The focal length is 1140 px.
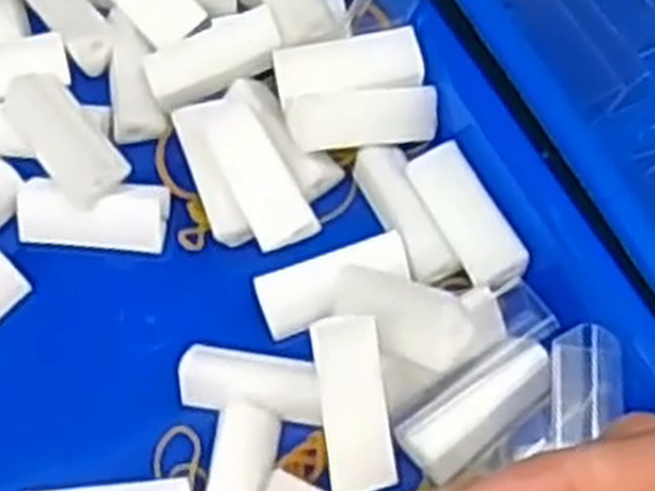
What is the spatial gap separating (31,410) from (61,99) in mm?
95

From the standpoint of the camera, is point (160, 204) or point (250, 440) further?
point (160, 204)

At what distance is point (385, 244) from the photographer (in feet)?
1.113

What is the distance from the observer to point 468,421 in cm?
31.4

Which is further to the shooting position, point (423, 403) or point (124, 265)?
point (124, 265)

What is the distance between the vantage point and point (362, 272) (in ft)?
1.077

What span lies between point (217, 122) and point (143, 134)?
0.032m

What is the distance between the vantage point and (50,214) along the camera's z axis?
352 millimetres

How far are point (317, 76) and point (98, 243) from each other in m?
0.085

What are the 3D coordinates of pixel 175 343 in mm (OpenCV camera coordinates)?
(-45, 29, 342)

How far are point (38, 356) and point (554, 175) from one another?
165 mm

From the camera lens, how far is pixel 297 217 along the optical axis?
13.52 inches

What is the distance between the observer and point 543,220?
338 mm

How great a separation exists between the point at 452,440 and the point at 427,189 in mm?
79

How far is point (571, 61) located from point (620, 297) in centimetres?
9.4

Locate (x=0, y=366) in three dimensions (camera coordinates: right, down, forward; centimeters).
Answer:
(-9.9, 3.6, 34.8)

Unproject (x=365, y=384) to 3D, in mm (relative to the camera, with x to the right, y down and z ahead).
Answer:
(10, 37, 307)

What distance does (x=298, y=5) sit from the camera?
364 millimetres

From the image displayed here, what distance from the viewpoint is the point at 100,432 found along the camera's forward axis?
1.127 feet

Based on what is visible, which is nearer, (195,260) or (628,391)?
(628,391)

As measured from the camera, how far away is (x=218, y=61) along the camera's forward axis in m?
0.370
